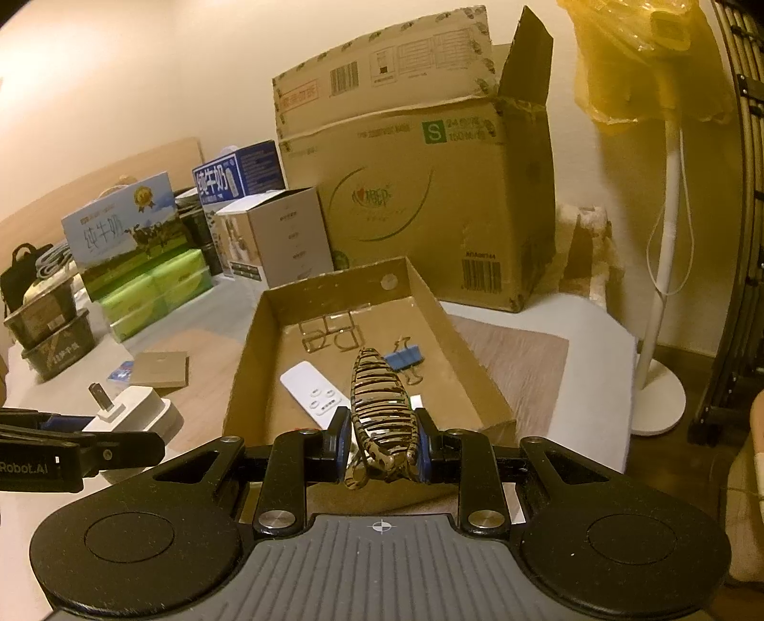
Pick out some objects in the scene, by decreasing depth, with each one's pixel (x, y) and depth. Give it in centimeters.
1. green tissue pack: [147, 298], 63.1 cm
2. blue milk carton box: [116, 238], 59.2 cm
3. blue milk carton box: [256, 168], 58.2 cm
4. open cardboard tray: [389, 301], 52.6 cm
5. white cardboard box: [277, 238], 51.3 cm
6. small brown box: [155, 369], 43.4 cm
7. large cardboard box: [426, 140], 39.0 cm
8. blue binder clip: [404, 358], 38.5 cm
9. white remote control: [320, 399], 34.5 cm

